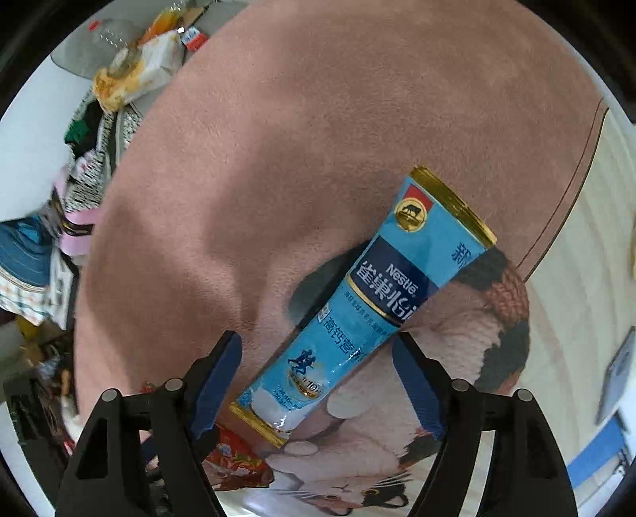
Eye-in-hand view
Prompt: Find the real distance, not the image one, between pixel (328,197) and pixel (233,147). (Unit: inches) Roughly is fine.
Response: 2 inches

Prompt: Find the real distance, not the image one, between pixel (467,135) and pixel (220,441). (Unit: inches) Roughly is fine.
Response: 9 inches

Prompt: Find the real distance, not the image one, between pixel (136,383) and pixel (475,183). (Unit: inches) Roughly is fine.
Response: 10 inches

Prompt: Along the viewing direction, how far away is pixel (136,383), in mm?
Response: 147 millimeters

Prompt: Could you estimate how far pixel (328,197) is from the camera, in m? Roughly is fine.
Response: 0.11 meters

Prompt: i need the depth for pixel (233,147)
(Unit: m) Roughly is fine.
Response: 0.11 meters

